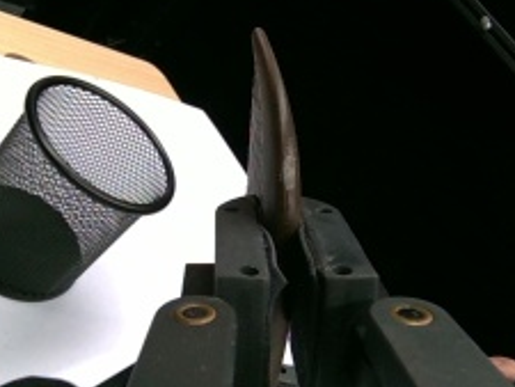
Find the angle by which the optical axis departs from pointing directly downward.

67 deg

